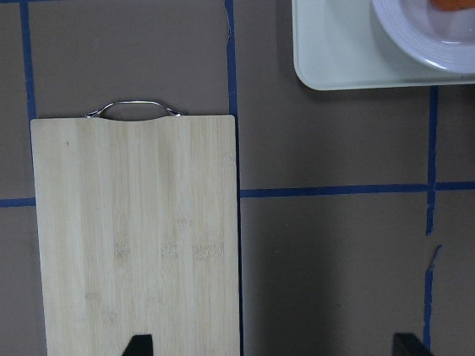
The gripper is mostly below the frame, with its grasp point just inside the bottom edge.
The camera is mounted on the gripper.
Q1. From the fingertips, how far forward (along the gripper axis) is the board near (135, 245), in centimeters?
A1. Roughly 30.9 centimeters.

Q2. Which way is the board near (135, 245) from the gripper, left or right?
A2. Left for the board near (135, 245).

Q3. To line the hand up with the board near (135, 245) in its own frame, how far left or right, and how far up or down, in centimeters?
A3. Go 13.9 centimeters left and 2.7 centimeters down.

